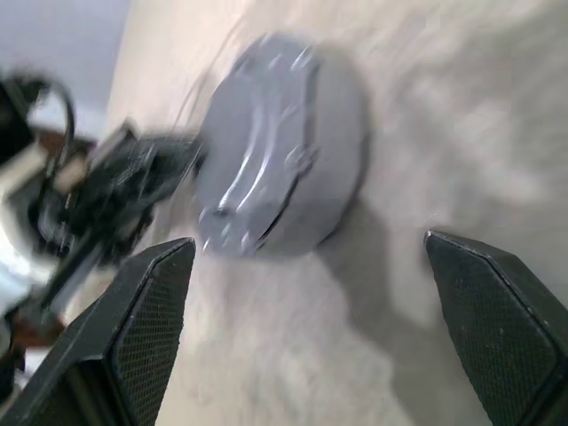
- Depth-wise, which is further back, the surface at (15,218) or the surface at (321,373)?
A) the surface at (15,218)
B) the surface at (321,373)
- A
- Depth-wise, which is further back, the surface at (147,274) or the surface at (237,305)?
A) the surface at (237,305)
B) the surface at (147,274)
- A
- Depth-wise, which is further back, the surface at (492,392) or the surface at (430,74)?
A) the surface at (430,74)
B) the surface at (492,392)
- A
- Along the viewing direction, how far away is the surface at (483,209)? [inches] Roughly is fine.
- 4 inches.
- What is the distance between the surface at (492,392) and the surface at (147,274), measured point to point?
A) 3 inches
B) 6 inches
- A
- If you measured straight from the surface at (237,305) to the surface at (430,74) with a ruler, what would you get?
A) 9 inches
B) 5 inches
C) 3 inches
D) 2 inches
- B
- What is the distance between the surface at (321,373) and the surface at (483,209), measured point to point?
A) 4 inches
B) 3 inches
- B
